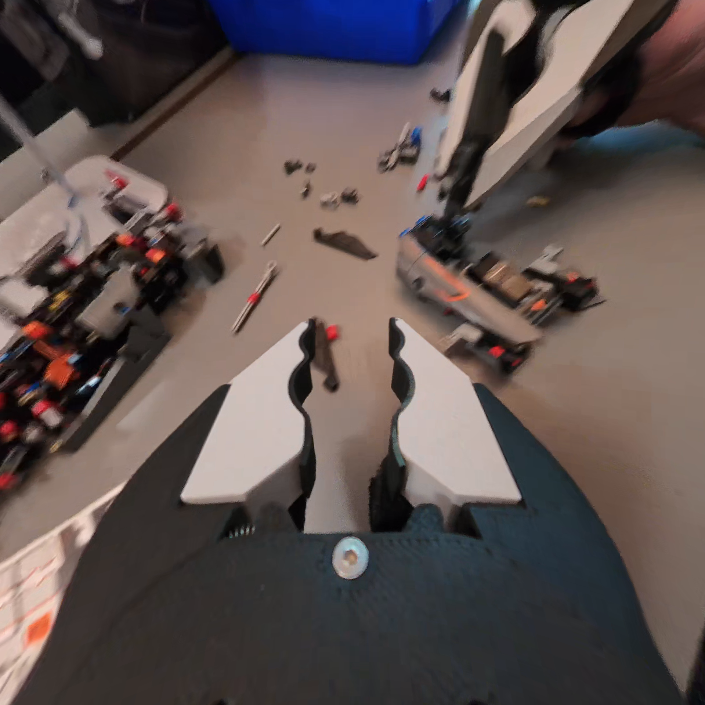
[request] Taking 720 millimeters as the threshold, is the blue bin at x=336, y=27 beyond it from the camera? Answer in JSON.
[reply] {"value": false}
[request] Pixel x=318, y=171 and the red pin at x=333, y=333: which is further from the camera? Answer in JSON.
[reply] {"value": "pixel x=318, y=171"}
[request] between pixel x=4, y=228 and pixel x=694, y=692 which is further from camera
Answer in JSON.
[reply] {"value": "pixel x=4, y=228"}
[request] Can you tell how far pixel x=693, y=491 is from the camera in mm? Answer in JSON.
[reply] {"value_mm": 146}
